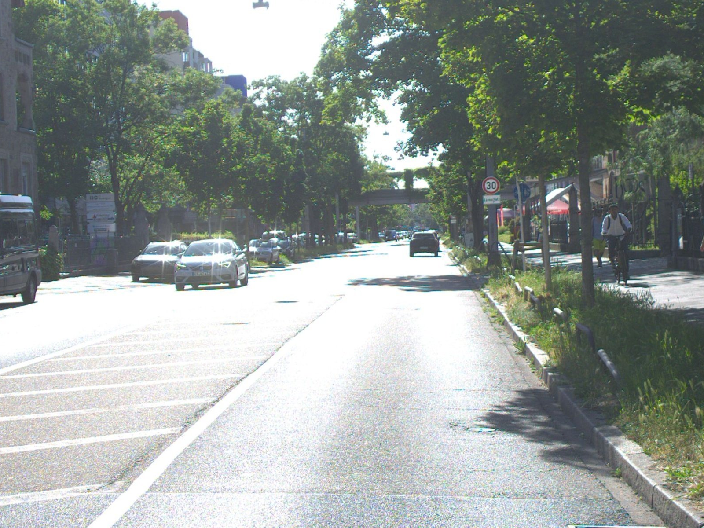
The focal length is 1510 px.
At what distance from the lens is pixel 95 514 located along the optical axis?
837 cm

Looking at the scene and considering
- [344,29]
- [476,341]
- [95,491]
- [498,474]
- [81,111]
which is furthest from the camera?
[81,111]

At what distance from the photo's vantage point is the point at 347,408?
13.2m

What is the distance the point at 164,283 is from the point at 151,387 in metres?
38.0

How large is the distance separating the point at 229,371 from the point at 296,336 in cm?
509

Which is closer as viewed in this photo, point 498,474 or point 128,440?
point 498,474

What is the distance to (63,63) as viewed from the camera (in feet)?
252

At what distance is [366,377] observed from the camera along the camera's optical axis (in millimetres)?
15799

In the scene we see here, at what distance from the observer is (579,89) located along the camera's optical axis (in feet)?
65.1

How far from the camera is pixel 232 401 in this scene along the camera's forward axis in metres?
13.6

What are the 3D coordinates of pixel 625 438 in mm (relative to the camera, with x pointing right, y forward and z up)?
(1945, 10705, -1228)

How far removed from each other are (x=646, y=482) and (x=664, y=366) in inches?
171

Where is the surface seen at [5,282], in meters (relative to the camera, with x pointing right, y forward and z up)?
(-7.86, 34.26, -0.42)

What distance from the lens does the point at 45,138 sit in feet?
223

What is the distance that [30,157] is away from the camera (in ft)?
215

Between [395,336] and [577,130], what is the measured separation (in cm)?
407

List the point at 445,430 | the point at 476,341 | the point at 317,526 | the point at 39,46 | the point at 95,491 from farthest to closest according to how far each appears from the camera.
the point at 39,46
the point at 476,341
the point at 445,430
the point at 95,491
the point at 317,526

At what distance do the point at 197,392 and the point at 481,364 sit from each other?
157 inches

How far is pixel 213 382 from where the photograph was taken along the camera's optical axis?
15.4 m

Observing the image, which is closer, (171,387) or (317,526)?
(317,526)

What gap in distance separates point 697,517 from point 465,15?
12.2 metres

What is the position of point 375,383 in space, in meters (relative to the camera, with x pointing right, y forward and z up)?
(0.24, 15.31, -1.20)

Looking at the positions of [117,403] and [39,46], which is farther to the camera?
[39,46]
